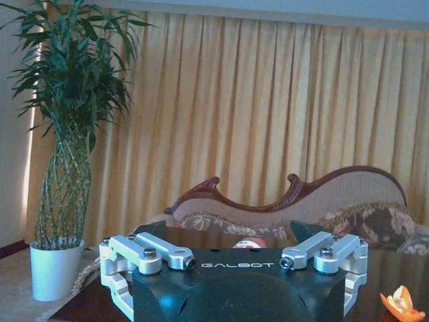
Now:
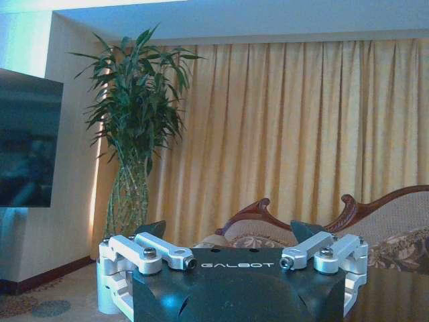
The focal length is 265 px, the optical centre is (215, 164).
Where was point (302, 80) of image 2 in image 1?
[256, 59]
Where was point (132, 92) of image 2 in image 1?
[70, 57]
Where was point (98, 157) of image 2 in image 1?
[29, 130]
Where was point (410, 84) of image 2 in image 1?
[353, 71]
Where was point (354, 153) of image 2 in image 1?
[301, 135]
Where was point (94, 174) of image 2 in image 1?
[27, 150]
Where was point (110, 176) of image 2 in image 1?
[47, 152]
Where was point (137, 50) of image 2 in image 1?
[74, 8]
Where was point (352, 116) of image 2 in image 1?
[301, 98]
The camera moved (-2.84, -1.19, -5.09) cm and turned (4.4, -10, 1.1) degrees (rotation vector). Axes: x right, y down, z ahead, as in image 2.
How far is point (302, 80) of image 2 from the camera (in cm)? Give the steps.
Same point in image 1: (256, 59)
Lens distortion: small
Without the rotation = (256, 59) rotated by (-4.4, 10, -1.1) degrees = (301, 77)
Parallax in y = 77 - 80 = -3 px, too small to triangulate
Depth by eye: about 243.8 cm
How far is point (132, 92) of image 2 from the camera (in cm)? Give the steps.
Same point in image 1: (70, 57)
Lens distortion: small
Without the rotation = (70, 57) rotated by (-4.4, 10, -1.1) degrees = (127, 89)
Parallax in x = 127 - 132 = -5 px, too small to triangulate
Depth by eye: about 191.6 cm
